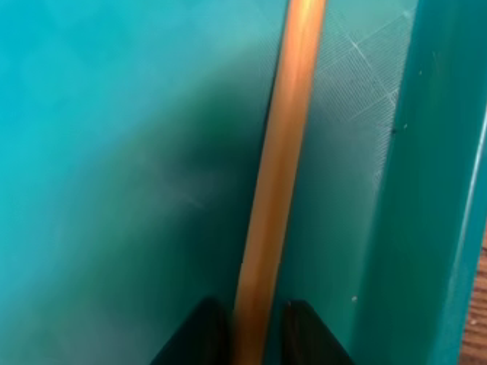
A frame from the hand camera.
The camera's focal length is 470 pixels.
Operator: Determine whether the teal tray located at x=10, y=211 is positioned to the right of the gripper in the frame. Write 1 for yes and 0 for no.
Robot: 0
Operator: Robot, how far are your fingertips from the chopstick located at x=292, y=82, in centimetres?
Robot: Something like 5 cm.
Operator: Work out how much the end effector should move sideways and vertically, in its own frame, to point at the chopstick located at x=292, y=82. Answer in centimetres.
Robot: You'd move 1 cm to the right and 4 cm up.
